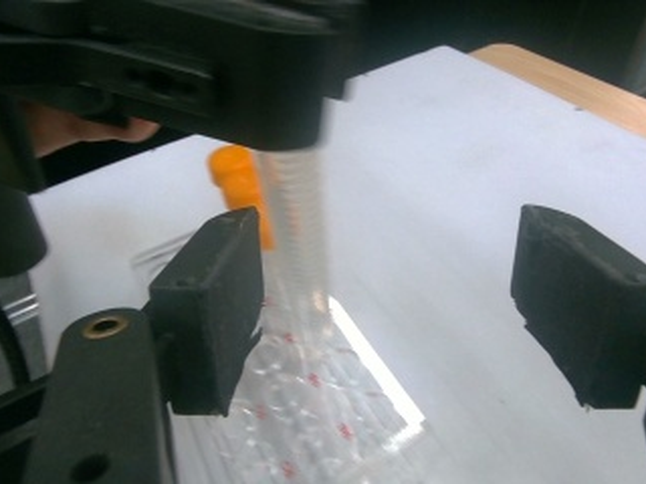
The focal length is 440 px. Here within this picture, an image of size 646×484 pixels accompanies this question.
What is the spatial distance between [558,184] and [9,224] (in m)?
0.36

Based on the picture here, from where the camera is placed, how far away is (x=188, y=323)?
7.1 centimetres

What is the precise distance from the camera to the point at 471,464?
21.2 cm

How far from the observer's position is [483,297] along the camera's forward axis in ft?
0.92

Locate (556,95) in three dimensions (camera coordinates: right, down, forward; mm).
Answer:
(261, -164, 469)

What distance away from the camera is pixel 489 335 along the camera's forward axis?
26.0cm

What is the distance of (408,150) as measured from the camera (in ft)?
1.31

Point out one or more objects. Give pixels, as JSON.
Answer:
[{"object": "clear rack", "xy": [319, 402]}]

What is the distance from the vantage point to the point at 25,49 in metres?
0.07

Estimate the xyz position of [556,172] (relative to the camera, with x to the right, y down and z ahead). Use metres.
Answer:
(0.197, -0.059, 0.356)

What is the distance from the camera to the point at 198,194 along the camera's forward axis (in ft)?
1.26

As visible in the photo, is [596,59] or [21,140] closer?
[21,140]

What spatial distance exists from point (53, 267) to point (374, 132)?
0.29 meters

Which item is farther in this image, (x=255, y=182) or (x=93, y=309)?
(x=93, y=309)

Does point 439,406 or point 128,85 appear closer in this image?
point 128,85

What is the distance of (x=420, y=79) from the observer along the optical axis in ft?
1.60
